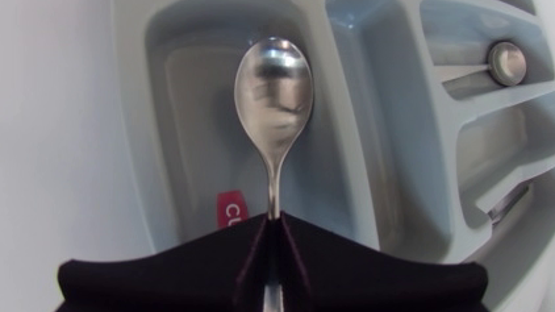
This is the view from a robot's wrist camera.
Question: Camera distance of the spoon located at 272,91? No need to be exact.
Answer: 10 cm, roughly.

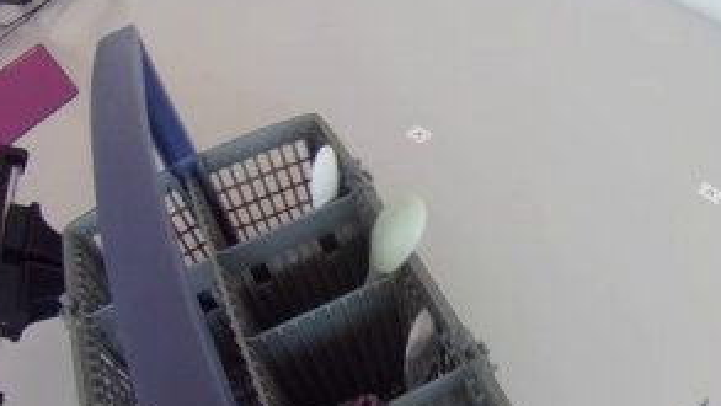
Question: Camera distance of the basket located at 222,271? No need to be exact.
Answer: 23 cm, roughly.

